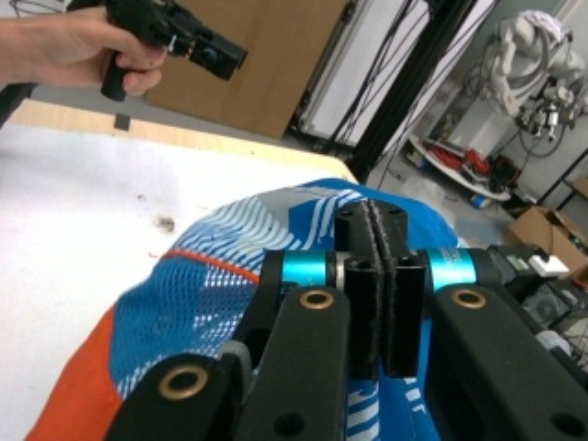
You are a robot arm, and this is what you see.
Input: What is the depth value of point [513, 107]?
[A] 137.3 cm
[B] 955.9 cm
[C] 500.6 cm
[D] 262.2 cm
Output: D
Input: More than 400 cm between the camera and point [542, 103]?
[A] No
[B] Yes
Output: A
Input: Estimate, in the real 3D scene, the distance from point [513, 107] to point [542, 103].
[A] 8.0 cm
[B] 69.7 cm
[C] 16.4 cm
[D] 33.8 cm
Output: D
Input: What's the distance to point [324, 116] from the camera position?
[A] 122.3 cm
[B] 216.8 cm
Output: B
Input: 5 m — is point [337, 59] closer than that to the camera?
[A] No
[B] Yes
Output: B
